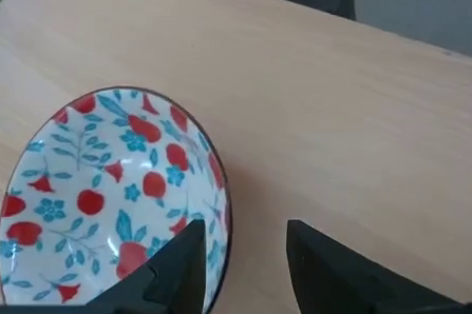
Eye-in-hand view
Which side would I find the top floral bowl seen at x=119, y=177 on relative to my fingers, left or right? left
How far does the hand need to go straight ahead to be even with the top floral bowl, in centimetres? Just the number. 6
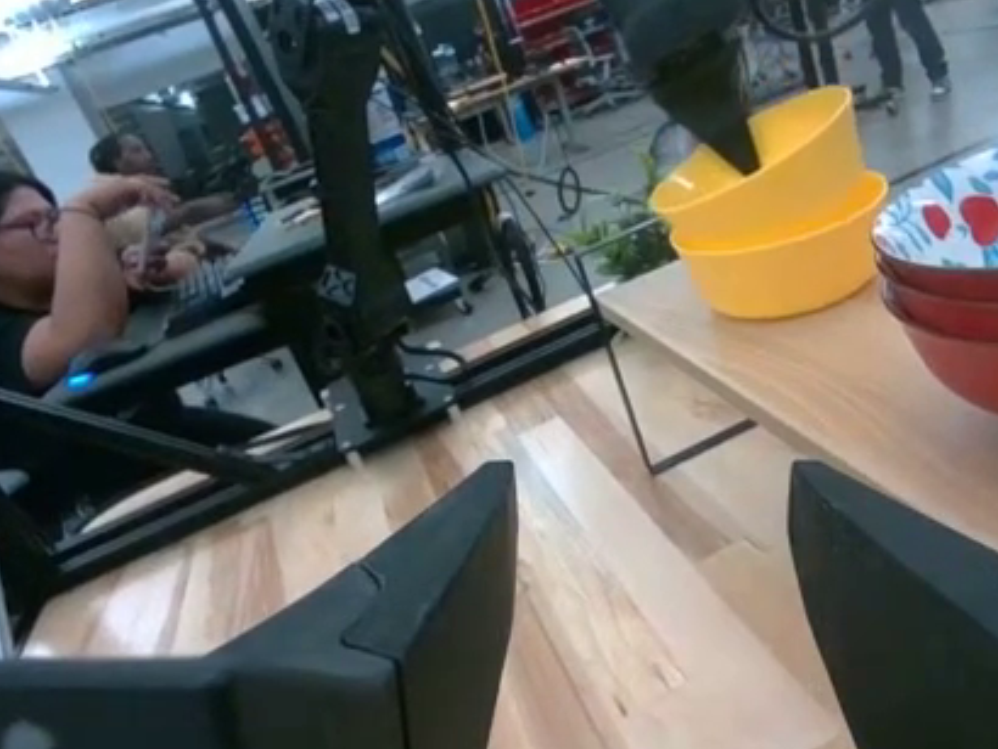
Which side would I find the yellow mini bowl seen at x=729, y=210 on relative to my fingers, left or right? right
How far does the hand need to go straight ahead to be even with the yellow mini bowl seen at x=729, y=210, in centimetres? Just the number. 31
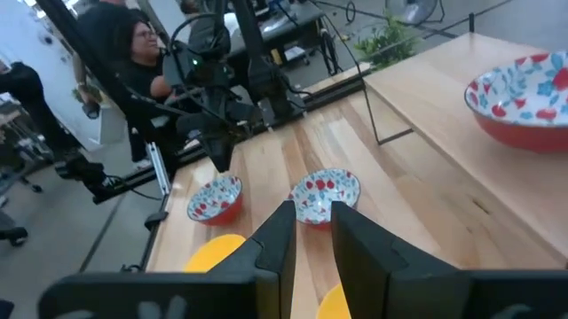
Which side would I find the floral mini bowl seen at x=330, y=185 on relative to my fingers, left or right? right
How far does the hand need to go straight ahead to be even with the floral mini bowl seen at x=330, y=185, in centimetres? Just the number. 36
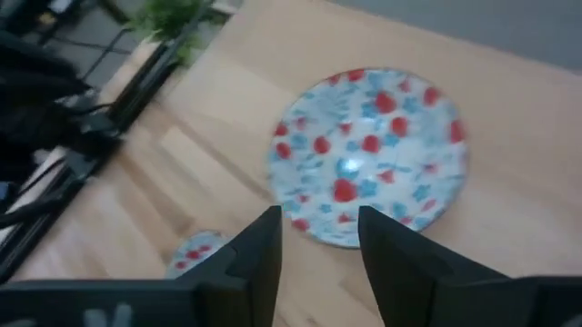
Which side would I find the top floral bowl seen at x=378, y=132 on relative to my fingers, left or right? right
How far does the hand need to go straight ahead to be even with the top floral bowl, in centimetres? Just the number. 10
